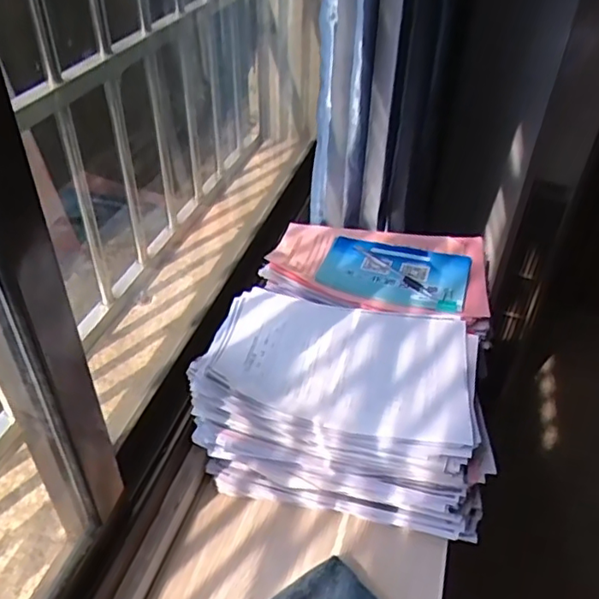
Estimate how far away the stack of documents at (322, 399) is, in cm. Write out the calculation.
Edges: (186, 375), (487, 436)
Actual size: about 39.1 cm
Apparent size = sqrt((487 - 186)^2 + (436 - 375)^2) = 307 px
Focal length: about 600 px
Depth = focal length * actual size / apparent size = 600 * 39.1 / 307 = 76.4 cm
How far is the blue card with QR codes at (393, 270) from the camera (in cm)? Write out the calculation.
Edges: (321, 263), (467, 286)
Actual size: about 22.7 cm
Apparent size = sqrt((467 - 321)^2 + (286 - 263)^2) = 148 px
Depth = focal length * actual size / apparent size = 600 * 22.7 / 148 = 92.0 cm
